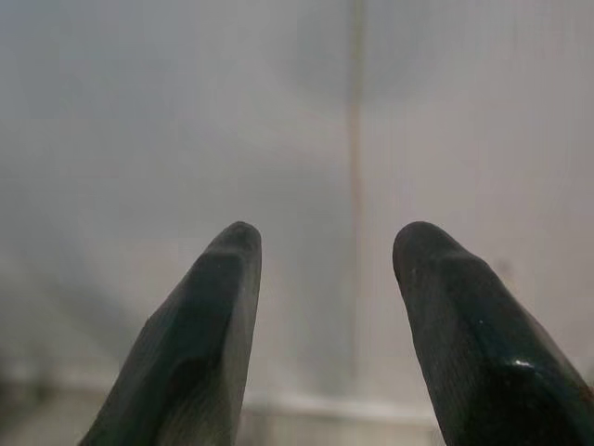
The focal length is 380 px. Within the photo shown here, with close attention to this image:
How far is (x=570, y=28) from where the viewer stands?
0.692 ft

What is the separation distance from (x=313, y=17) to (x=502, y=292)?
0.197 m

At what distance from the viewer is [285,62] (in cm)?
23.8

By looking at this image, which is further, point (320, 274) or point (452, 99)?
point (320, 274)

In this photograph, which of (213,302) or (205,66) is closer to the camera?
(213,302)

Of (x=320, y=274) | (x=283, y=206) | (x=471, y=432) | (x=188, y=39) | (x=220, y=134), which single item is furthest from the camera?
(x=320, y=274)

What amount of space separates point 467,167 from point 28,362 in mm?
870

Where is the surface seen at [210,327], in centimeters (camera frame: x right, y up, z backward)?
(-1.3, -1.7, -6.0)

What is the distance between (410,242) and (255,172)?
224mm

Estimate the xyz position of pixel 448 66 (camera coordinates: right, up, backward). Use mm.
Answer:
(90, 89, -230)

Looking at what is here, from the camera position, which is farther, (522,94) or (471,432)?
(522,94)

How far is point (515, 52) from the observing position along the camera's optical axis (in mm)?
221

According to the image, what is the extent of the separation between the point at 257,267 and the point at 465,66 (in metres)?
0.200

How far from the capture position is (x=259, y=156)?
293mm

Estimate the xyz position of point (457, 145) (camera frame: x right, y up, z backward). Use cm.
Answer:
(11.0, 4.9, -26.8)

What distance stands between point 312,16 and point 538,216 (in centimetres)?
23.2

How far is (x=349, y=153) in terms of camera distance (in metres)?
0.283

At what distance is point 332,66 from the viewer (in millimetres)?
237

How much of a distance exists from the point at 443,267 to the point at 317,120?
0.674 feet

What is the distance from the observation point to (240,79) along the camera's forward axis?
24.9 cm

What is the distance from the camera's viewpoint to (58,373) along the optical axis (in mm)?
773

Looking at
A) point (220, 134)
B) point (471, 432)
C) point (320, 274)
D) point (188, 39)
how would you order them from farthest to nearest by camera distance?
point (320, 274) > point (220, 134) > point (188, 39) > point (471, 432)

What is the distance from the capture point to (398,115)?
257 millimetres
